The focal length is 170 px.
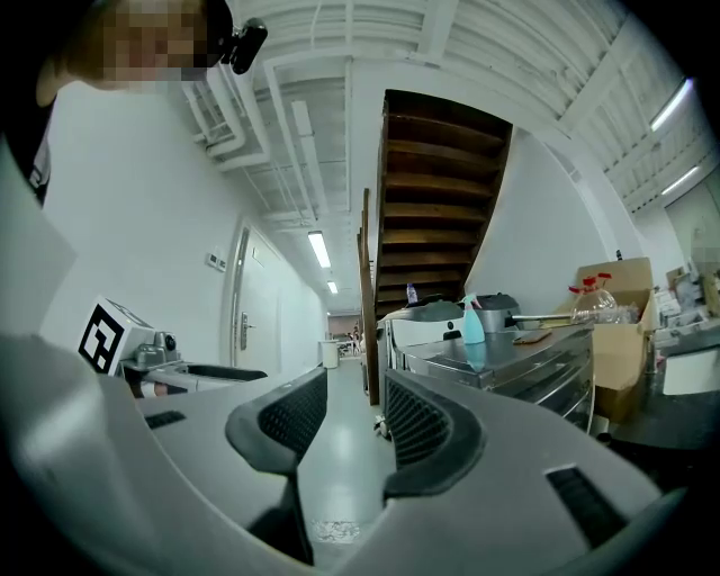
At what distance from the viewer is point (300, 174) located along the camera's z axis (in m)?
1.335

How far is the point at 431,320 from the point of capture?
998 millimetres

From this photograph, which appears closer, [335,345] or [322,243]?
[322,243]

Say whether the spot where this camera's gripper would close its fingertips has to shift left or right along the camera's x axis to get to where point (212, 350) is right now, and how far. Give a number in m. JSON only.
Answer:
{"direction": "left", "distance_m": 1.093}

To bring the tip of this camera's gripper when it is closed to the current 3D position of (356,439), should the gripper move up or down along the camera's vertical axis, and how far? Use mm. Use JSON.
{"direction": "down", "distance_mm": 1215}

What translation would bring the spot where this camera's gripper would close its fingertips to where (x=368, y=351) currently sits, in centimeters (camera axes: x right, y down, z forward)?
(11.9, 73.3, 188.0)

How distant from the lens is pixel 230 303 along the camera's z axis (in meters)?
1.237

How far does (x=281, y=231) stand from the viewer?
7.032ft

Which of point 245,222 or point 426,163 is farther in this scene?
point 245,222

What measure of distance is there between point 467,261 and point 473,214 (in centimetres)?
59.8

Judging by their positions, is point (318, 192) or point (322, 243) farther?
point (322, 243)

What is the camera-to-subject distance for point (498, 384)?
0.731 ft

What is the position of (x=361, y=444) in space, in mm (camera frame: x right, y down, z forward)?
(19, 1238, 1046)

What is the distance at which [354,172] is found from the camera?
4.759ft

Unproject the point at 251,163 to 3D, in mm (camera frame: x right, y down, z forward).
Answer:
(-869, -995, 1058)

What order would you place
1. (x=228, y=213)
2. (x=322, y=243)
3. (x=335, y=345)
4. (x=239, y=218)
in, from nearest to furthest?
(x=228, y=213)
(x=239, y=218)
(x=322, y=243)
(x=335, y=345)

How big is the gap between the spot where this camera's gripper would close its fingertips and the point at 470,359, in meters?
0.376

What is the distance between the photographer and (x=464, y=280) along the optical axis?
204.6cm

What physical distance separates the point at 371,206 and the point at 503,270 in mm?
1605

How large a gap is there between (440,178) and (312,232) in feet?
5.518

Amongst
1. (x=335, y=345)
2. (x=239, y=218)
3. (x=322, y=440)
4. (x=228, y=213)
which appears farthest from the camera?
(x=335, y=345)

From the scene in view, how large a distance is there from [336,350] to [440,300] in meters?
3.834

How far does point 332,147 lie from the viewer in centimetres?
135.6

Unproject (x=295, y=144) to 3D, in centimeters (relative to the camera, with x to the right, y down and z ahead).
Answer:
(-56.3, -125.6, 118.8)

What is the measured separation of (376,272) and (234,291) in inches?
56.13

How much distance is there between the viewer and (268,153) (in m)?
1.022

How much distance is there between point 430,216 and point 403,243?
37.8 cm
